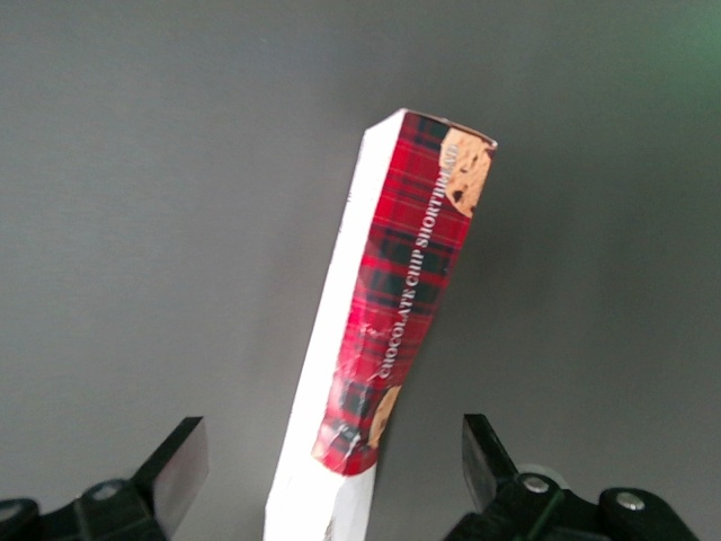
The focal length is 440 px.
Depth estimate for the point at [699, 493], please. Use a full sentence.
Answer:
The z-distance from the camera to the point at [699, 493] is 14.0 inches.
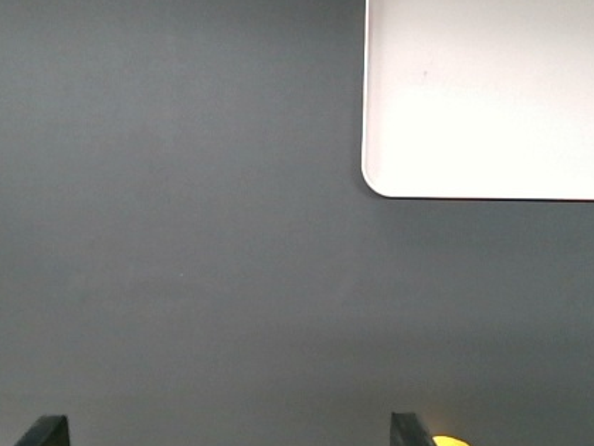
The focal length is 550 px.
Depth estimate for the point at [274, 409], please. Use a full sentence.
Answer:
The z-distance from the camera to the point at [274, 409] is 24.9 inches.
